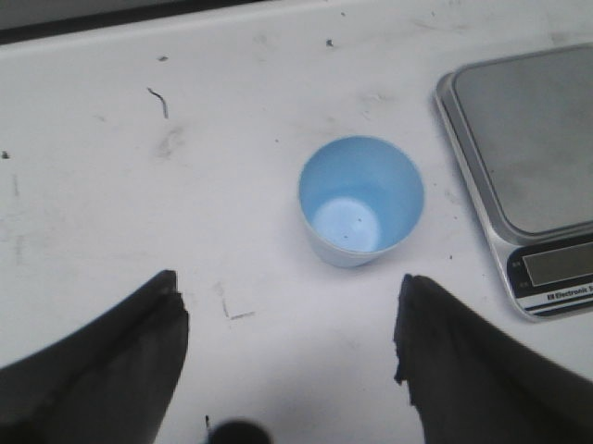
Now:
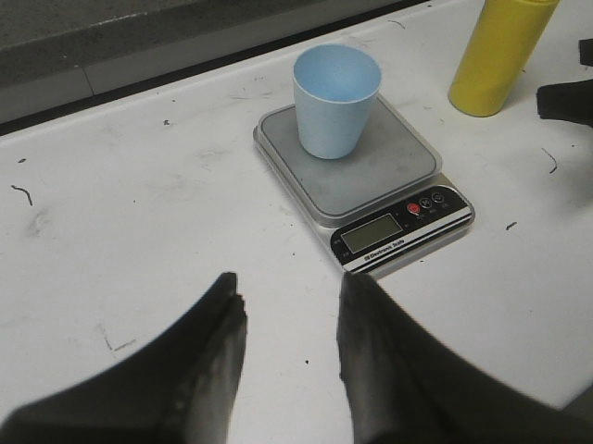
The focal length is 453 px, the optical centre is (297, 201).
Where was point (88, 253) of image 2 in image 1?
[219, 193]
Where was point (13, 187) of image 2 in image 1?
[149, 90]
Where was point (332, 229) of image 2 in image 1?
[513, 246]
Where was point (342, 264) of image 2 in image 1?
[516, 295]
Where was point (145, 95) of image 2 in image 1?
out of view
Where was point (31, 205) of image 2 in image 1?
[165, 118]
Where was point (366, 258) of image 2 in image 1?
[549, 297]
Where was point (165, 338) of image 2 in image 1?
on the gripper
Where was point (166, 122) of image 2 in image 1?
[329, 43]
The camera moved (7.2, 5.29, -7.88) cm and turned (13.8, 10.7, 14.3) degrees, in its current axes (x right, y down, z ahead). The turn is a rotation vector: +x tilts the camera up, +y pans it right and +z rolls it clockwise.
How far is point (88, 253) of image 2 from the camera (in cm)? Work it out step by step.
In image 1: (219, 193)
Lens distortion: small
Corrected for the turn = (219, 193) rotated by (-13.8, -10.7, -14.3) degrees = (139, 338)
Shift in y = 338 - 253 = 85 px
Pixels from centre = 338 - 201 = 137 px
Depth = (focal length × move down - pixels from centre × move ahead) / shift = (453 × 5.29 - 137 × (-7.88)) / 85 = (2396.37 - (-1079.56)) / 85 = 3475.93 / 85 = 40.9 cm
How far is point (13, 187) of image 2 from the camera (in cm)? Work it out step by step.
In image 1: (149, 90)
Lens distortion: small
Corrected for the turn = (149, 90) rotated by (-13.8, -10.7, -14.3) degrees = (42, 249)
Shift in y = 249 - 187 = 62 px
Pixels from centre = 249 - 201 = 48 px
Depth = (focal length × move down - pixels from centre × move ahead) / shift = (453 × 5.29 - 48 × (-7.88)) / 62 = (2396.37 - (-378.24)) / 62 = 2774.61 / 62 = 44.8 cm
